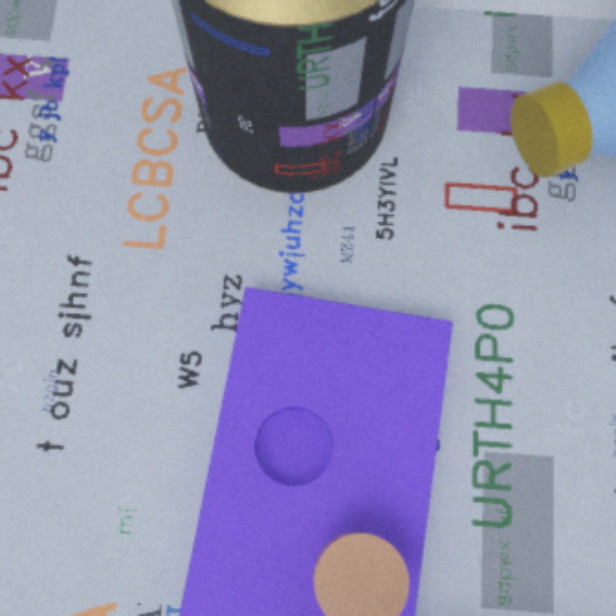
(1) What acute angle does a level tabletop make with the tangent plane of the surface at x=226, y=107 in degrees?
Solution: ~90°
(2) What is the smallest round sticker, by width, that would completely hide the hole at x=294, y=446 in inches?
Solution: ~1.1 inches
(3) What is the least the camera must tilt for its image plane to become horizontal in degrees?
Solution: ~16°
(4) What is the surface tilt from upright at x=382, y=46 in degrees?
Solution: ~0°
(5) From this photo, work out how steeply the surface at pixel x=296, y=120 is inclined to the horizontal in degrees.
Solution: ~90°
